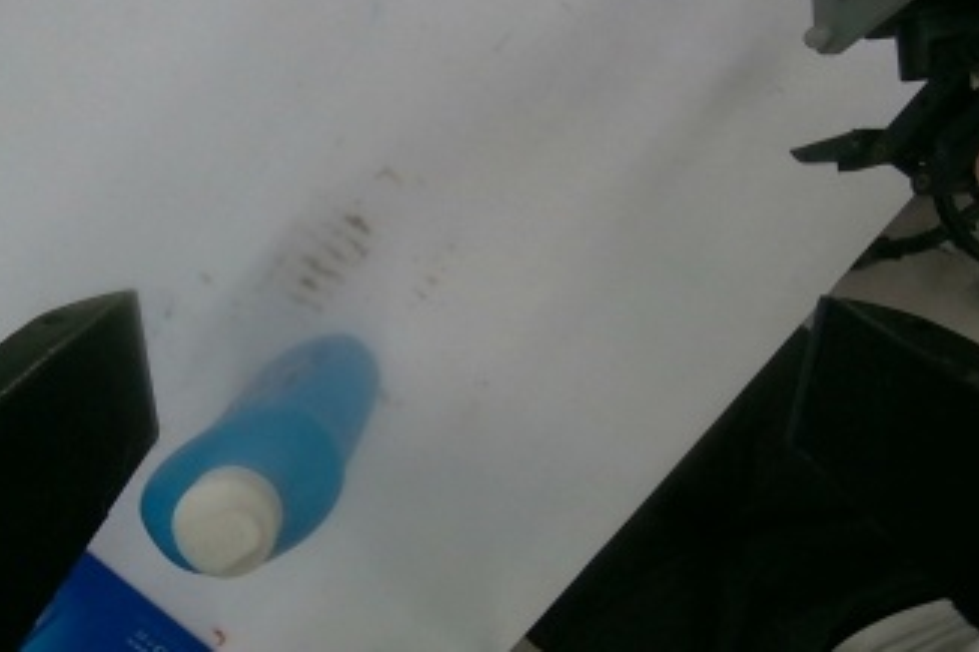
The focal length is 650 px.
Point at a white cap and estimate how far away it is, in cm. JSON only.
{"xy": [223, 518], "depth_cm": 19.4}
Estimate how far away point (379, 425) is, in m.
0.391
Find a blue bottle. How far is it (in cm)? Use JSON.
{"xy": [271, 452], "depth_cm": 21.9}
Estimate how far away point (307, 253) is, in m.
0.381
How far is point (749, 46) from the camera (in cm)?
36.3
